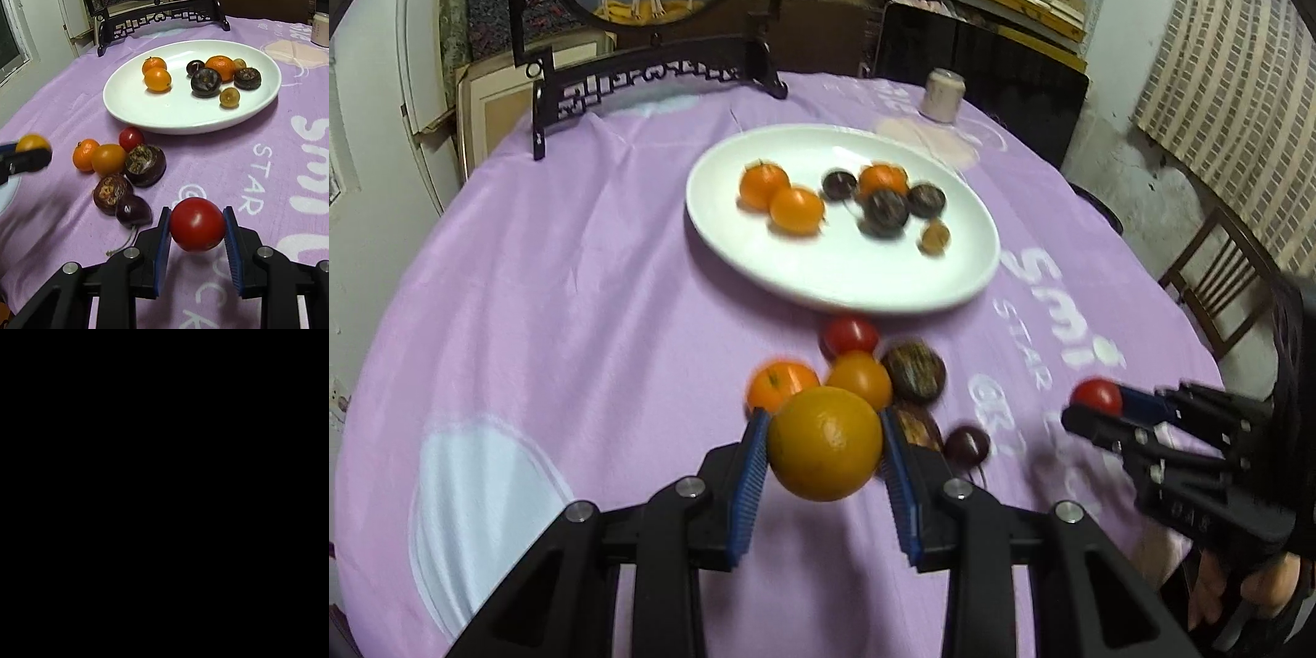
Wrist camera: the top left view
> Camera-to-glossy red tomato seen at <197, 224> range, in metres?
0.101 m
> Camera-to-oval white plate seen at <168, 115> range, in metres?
0.259 m
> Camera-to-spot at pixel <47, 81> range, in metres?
1.205 m
